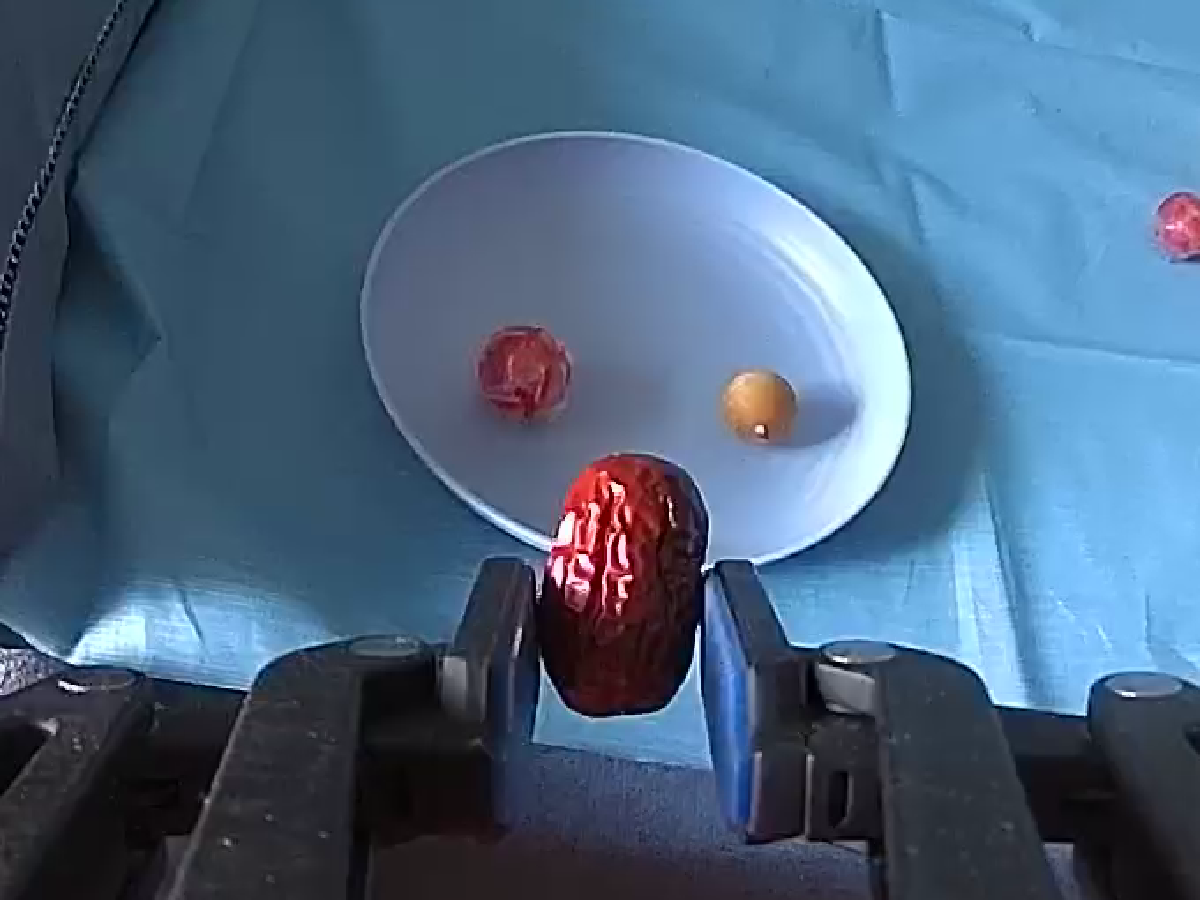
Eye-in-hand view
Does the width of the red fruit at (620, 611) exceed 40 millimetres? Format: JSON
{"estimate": false}
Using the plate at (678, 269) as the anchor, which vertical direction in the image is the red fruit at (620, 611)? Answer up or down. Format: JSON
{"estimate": "down"}
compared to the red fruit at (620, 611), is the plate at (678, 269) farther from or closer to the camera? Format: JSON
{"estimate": "farther"}
